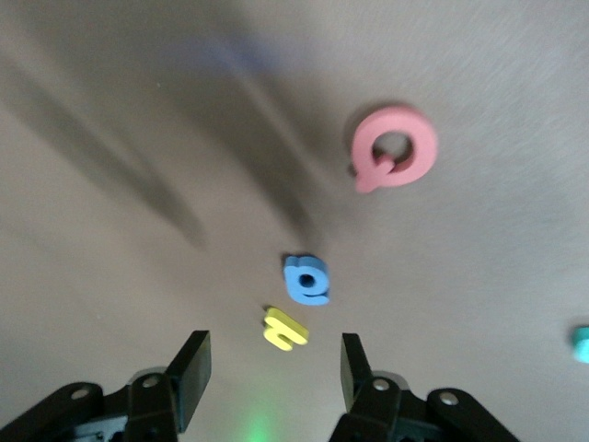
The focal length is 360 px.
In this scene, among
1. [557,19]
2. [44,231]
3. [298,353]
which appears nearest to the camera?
[557,19]

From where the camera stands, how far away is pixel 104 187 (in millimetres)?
183

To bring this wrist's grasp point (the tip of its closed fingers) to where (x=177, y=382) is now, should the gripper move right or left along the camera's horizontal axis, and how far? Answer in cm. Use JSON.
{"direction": "left", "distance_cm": 3.0}

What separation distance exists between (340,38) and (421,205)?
81 mm

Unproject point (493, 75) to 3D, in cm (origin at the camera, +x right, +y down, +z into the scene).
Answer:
(6.9, -5.2, 12.4)

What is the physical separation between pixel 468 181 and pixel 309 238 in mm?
79

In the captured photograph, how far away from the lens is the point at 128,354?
0.300 meters

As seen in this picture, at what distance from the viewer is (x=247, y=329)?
248 mm

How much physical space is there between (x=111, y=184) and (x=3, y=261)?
0.416 feet

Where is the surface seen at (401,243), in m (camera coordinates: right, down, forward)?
(0.052, 0.009, 0.179)

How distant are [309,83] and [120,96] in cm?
8.0

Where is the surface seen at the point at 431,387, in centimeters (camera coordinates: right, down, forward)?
(10.0, 12.1, 26.4)

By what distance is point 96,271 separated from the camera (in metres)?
0.230

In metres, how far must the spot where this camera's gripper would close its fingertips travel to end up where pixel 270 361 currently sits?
0.116

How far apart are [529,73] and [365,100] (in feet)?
0.183

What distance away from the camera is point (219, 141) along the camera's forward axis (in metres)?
0.156

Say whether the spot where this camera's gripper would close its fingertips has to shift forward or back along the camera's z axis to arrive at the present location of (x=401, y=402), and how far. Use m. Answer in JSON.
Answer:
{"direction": "back", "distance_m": 0.053}

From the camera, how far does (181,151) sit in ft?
0.532

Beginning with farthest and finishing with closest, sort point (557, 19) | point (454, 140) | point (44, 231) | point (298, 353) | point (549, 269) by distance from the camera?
point (298, 353), point (44, 231), point (549, 269), point (454, 140), point (557, 19)

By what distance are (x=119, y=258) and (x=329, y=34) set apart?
17.6cm

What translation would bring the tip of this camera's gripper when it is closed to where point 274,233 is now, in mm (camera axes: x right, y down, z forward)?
(-1, -58, 22)

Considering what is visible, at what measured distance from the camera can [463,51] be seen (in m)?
0.120

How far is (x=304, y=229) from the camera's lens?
0.597ft

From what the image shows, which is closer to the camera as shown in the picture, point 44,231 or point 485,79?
point 485,79

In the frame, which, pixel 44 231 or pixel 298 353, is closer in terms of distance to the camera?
pixel 44 231

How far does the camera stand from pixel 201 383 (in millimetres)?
144

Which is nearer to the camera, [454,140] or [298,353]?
[454,140]
